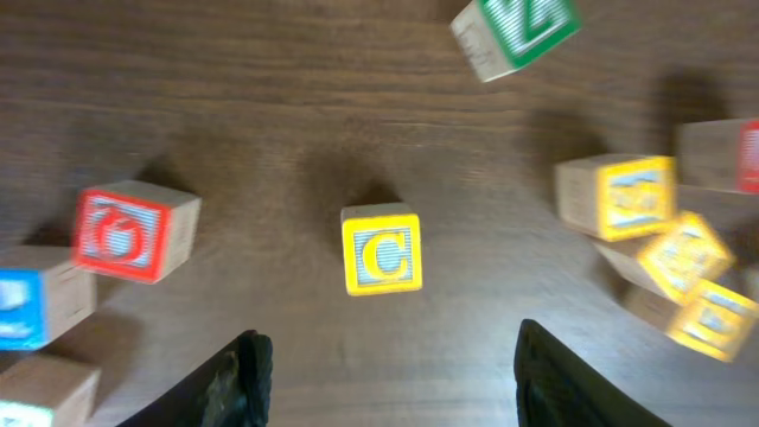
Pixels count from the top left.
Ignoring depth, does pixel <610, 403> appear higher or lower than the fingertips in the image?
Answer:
lower
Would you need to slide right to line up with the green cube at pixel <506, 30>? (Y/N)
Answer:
Y
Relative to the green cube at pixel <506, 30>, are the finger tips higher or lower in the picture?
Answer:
lower
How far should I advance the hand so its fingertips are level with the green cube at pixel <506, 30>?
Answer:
86 millimetres
